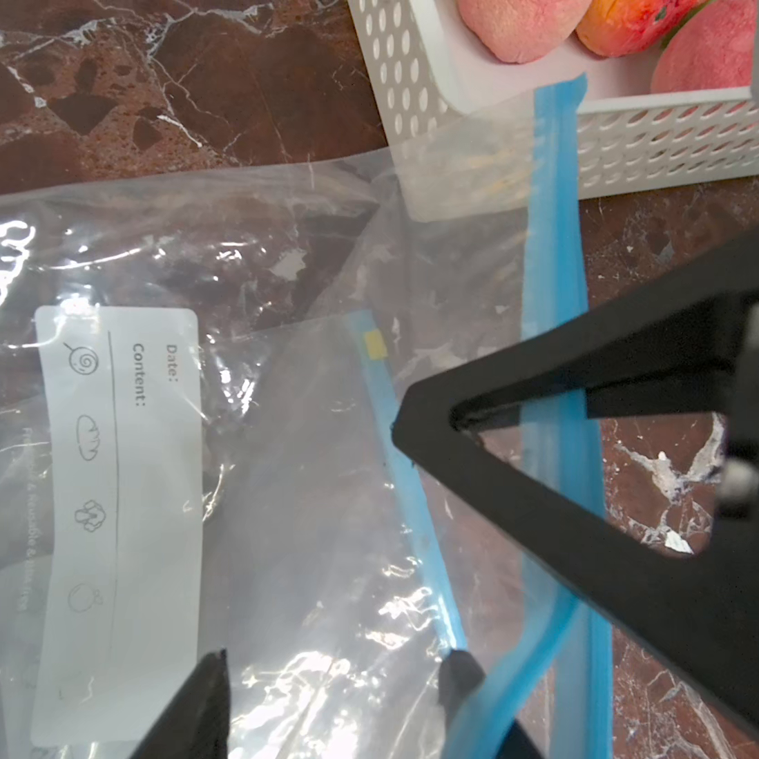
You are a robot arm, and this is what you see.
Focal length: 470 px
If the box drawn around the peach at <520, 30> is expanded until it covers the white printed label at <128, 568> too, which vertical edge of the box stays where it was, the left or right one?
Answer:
right
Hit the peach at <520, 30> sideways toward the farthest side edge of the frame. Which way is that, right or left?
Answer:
left
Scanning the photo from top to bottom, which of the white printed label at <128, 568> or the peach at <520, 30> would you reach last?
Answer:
the white printed label
